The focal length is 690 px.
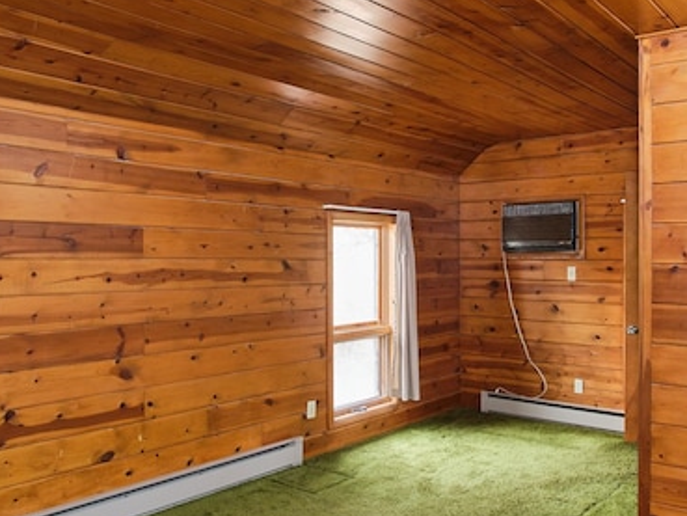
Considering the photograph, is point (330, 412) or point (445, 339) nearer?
point (330, 412)

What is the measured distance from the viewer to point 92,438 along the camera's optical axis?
344cm

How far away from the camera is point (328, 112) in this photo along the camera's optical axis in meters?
4.02

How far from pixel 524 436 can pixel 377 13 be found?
3407mm

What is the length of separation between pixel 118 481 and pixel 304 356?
136cm

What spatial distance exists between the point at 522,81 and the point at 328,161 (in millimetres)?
1515

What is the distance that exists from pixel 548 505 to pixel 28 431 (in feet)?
8.41

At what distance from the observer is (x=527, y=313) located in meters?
5.43

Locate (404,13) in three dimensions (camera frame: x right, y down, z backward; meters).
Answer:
(0.23, -0.91, -2.54)

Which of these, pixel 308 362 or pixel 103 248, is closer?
pixel 103 248

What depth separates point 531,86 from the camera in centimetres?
366

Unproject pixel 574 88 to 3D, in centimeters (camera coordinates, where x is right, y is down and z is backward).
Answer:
(128, -94, -370)

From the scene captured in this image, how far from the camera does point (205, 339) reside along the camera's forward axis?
393 centimetres

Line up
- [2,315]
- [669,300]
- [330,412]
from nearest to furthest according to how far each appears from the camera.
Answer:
[669,300] < [2,315] < [330,412]

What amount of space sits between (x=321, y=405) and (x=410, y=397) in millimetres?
851

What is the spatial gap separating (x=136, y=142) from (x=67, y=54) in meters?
0.72

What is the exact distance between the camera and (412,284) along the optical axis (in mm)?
5185

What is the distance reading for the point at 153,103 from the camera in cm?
347

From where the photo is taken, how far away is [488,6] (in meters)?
2.44

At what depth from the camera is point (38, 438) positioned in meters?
3.26

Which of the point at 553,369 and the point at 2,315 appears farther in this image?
the point at 553,369

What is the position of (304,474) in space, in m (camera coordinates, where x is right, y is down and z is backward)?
(-0.23, 1.30, -4.19)

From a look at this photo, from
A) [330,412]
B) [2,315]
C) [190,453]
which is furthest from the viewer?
[330,412]
